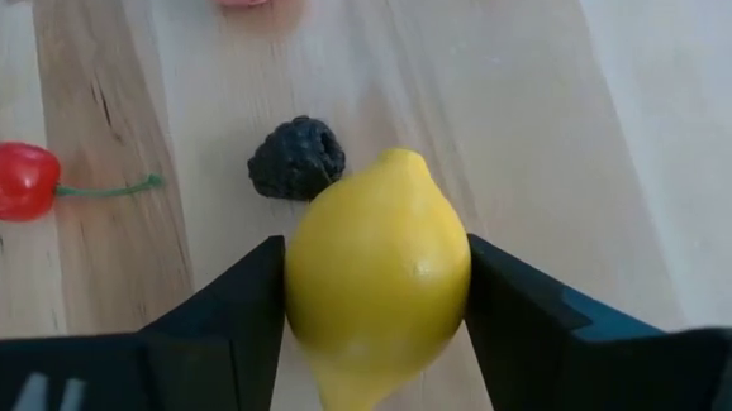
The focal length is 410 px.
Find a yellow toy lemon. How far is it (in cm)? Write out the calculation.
Position in the image: (378, 252)
Edge pixels: (319, 195), (424, 365)
Size in the image = √((424 - 319)² + (365 - 195)²) = 200 px
Real size ≈ 4.3 cm
Depth = focal length × real size / size in the image = 410 × 4.3 / 200 = 8.8 cm
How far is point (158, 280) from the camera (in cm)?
12.6
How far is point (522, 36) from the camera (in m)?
0.12
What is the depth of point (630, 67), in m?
0.12
